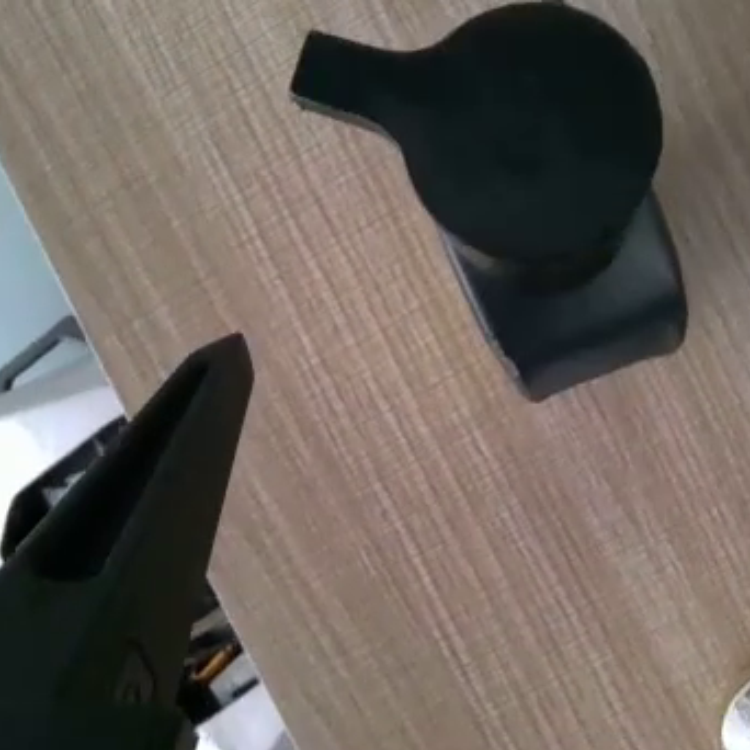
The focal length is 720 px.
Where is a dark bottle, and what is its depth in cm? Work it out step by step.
Pixel: (549, 187)
Opposite edges: (442, 230), (648, 67)
Apparent size = √((648 - 442)² + (230 - 67)²) = 263 px
True size ≈ 3.1 cm
Distance from the camera = focal length × true size / apparent size = 720 × 3.1 / 263 = 8.5 cm
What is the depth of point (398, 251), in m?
0.228
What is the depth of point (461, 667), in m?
0.230
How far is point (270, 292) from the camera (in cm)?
23.3
